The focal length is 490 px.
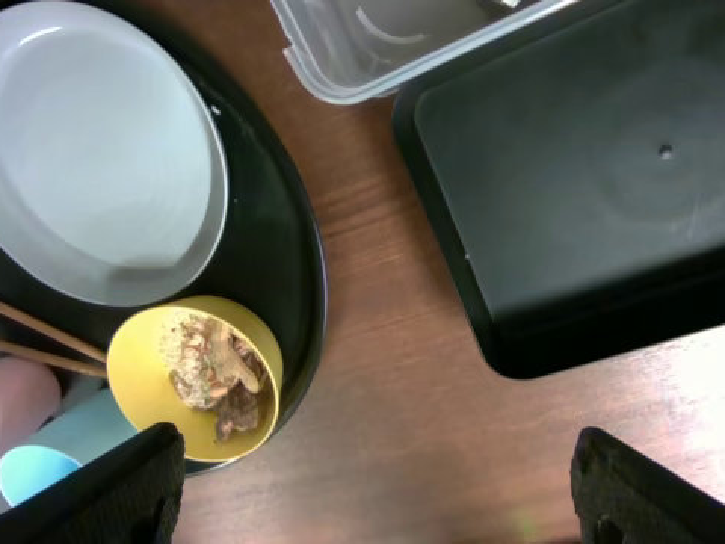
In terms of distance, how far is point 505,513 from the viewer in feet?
1.26

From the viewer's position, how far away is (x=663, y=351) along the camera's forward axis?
315 mm

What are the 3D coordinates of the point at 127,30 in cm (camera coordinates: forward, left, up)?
(27.4, 13.0, 13.4)

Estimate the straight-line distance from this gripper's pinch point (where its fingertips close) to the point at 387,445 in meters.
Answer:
0.30

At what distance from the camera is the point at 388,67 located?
27.2cm

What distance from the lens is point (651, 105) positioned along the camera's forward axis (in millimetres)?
262

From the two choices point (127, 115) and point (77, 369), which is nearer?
point (127, 115)

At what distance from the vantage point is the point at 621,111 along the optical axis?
0.872 feet

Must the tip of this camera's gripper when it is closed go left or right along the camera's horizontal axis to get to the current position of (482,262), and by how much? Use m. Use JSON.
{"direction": "right", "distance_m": 0.074}

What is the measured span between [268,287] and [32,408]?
7.90 inches

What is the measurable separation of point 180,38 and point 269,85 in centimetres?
5.3

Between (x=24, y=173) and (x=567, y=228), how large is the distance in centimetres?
35.6

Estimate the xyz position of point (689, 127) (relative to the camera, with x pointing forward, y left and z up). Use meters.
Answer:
(0.263, -0.180, 0.079)

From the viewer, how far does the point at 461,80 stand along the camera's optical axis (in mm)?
274

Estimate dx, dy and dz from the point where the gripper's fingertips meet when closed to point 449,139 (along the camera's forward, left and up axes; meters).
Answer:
(0.192, -0.049, 0.112)

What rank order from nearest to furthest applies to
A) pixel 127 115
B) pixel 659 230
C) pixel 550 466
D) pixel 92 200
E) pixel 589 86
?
pixel 589 86 → pixel 659 230 → pixel 127 115 → pixel 92 200 → pixel 550 466

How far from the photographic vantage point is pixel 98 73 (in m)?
0.30

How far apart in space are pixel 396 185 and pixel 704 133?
174 millimetres

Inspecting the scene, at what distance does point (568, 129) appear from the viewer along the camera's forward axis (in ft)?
0.90

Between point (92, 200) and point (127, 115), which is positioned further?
point (92, 200)

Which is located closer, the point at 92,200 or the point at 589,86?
the point at 589,86

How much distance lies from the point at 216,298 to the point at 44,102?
0.536 ft

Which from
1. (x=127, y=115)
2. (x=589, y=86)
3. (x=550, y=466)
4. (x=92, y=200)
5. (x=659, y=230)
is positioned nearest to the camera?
(x=589, y=86)

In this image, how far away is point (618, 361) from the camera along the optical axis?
32.3 centimetres

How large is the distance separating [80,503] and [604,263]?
301mm

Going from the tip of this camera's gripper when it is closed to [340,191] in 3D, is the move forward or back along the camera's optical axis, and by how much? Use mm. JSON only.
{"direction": "forward", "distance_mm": 216}

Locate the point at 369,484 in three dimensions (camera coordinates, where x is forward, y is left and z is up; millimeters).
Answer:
(395, -6, -171)
